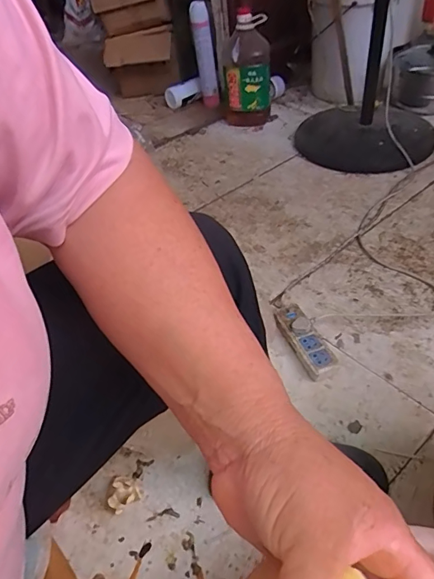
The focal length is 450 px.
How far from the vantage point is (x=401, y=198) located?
1218 millimetres

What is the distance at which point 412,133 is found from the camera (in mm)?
1416

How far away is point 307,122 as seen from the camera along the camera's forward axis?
1.583 metres

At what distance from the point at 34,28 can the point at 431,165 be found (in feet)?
4.345

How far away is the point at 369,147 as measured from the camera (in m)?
1.358

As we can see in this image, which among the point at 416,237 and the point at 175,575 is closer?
the point at 175,575

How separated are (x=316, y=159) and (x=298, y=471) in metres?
1.335

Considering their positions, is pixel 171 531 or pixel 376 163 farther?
pixel 376 163

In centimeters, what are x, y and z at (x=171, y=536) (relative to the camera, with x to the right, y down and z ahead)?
(-6.5, 35.6, 63.2)

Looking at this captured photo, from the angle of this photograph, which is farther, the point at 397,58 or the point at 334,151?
the point at 397,58

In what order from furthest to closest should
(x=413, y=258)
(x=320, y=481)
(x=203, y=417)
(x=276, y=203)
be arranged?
(x=276, y=203), (x=413, y=258), (x=203, y=417), (x=320, y=481)

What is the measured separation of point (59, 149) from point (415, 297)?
2.797 ft

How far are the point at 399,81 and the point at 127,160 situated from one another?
163.8cm

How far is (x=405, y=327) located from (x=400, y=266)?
0.638 feet

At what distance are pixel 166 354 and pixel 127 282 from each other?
4.7 centimetres

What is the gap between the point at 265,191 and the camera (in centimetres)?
132.7

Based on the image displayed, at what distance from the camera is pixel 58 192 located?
0.869 feet

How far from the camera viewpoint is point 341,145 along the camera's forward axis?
1403 millimetres

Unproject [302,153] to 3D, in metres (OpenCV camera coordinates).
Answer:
(0.277, -0.436, 1.444)

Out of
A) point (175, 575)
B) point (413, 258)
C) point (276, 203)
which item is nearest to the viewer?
point (175, 575)

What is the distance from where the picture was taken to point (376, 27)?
139.7 centimetres

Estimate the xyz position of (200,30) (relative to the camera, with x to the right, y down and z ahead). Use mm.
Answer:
(-58, -942, 1672)

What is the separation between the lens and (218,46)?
5.733ft
